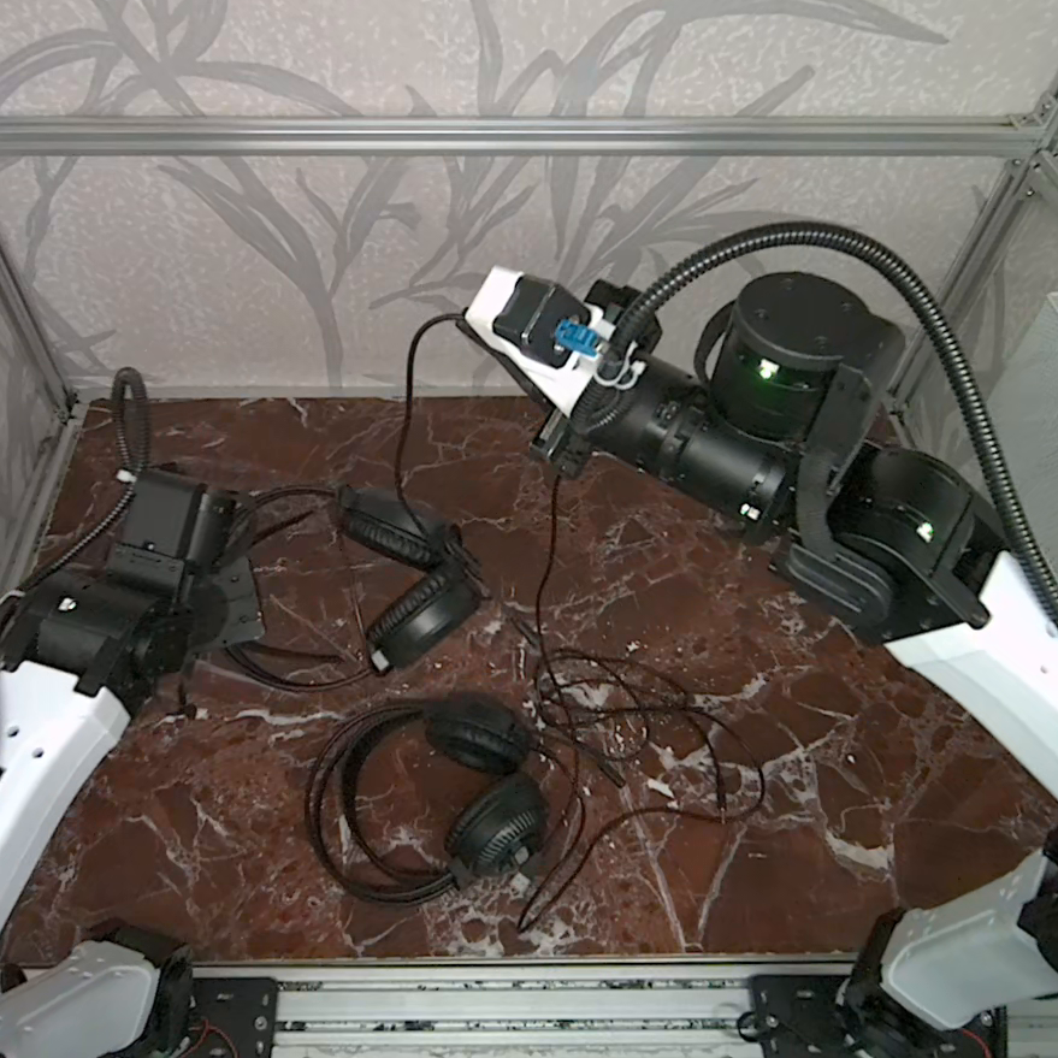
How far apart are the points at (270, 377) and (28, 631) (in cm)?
79.6
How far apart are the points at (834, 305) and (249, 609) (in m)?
0.47
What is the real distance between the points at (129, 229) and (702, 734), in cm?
87.5
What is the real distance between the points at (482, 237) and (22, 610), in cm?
75.1
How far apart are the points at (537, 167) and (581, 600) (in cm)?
50.3
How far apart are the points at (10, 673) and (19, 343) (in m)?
0.80
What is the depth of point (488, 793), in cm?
79.4
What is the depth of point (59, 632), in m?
0.49
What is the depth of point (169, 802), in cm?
88.0
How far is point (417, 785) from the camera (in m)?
0.89
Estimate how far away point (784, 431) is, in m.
0.39
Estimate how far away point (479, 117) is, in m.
0.97
